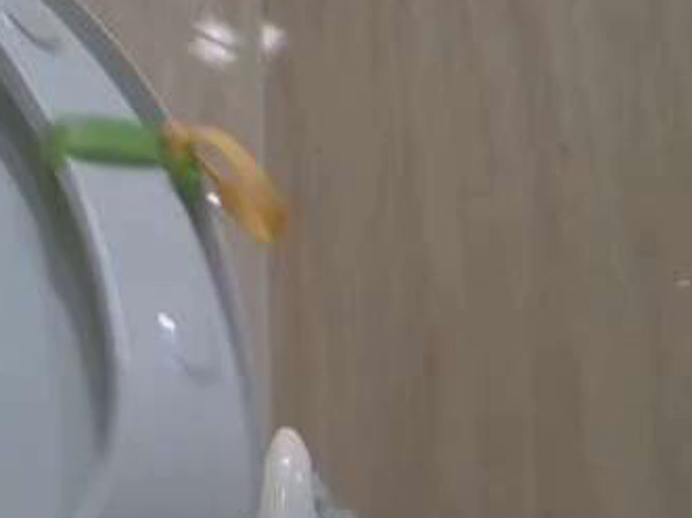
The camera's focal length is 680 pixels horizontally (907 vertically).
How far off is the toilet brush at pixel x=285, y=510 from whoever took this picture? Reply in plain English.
18.8 cm.
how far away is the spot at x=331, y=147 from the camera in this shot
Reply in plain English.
I'd estimate 89.8 cm.
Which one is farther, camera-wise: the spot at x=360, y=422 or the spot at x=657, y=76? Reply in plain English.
Farther: the spot at x=360, y=422
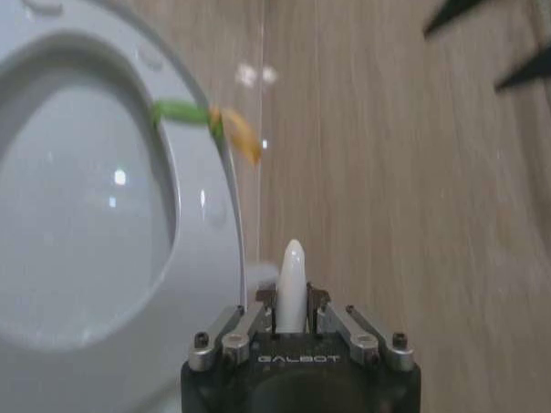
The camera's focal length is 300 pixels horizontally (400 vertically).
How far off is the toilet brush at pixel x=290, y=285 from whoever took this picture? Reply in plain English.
19.1 cm.
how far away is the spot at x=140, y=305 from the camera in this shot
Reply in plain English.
I'd estimate 30.3 cm.
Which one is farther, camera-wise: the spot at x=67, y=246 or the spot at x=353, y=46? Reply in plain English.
Farther: the spot at x=353, y=46
